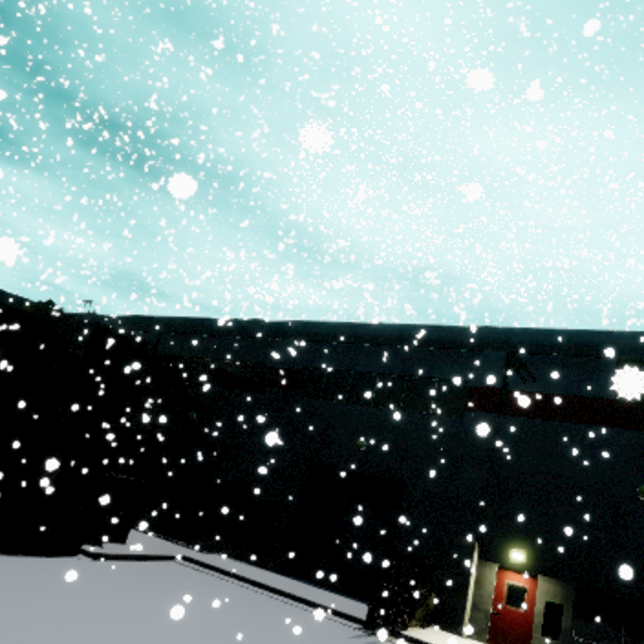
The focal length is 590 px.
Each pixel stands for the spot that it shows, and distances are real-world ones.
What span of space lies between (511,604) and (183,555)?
44.2 ft

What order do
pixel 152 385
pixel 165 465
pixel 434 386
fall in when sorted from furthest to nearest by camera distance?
pixel 152 385
pixel 165 465
pixel 434 386

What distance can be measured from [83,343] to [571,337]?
19.0 m

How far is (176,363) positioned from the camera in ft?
116

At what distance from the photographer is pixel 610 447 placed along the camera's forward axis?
19.0m

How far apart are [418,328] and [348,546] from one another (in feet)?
30.2

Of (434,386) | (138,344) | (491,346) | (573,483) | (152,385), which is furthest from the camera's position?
(152,385)

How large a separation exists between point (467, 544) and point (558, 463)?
4.33 m

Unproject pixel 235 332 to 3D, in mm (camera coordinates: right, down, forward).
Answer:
(-4316, 467, 32814)

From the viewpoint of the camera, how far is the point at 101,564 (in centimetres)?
2312

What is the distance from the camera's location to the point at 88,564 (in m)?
22.8

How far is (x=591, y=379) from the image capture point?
20.1m

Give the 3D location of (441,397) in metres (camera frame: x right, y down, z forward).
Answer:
(5.05, 3.12, 23.91)

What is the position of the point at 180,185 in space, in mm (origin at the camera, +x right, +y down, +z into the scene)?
(-837, -845, 3753)

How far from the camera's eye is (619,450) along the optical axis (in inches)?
739

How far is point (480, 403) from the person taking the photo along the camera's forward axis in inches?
881

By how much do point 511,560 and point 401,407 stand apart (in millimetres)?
7410

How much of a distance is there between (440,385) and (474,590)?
7544 mm

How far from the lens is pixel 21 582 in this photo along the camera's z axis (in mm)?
18812

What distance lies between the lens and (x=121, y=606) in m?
18.1

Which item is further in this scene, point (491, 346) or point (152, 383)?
point (152, 383)

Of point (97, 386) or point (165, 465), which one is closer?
point (97, 386)
